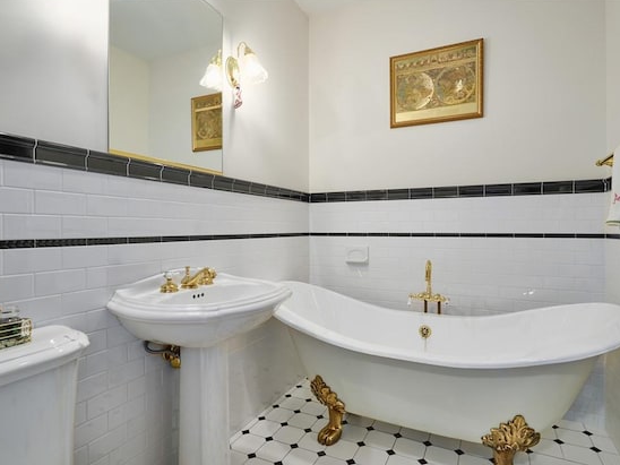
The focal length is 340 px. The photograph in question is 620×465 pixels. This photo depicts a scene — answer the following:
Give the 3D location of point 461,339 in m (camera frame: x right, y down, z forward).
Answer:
(0.90, 0.64, 2.00)

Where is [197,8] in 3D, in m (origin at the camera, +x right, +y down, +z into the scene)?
(-0.57, -1.15, 1.76)

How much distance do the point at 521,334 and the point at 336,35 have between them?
8.12 feet

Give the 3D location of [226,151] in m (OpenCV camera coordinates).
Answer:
(-0.47, -0.46, 1.93)

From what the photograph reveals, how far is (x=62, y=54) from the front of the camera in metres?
1.18

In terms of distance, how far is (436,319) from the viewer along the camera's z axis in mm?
2065

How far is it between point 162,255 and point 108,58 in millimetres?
800

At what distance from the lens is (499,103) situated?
220cm

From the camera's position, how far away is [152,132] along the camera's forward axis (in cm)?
153

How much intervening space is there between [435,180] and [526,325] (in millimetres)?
1067

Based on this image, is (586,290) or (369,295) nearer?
(586,290)

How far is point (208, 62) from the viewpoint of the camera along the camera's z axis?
1833mm

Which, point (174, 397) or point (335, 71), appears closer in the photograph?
point (174, 397)

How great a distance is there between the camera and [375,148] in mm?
2552

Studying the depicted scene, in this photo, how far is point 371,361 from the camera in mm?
1545

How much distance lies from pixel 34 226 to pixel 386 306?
6.87ft

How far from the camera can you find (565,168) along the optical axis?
2.05 meters

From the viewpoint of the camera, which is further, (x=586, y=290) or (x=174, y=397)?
(x=586, y=290)

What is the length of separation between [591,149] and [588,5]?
0.85 metres

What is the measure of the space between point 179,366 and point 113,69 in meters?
1.23

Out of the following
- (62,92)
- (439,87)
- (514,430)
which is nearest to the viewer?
(62,92)

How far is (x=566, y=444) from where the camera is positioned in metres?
1.76

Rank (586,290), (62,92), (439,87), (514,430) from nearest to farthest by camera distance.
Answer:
(62,92) → (514,430) → (586,290) → (439,87)
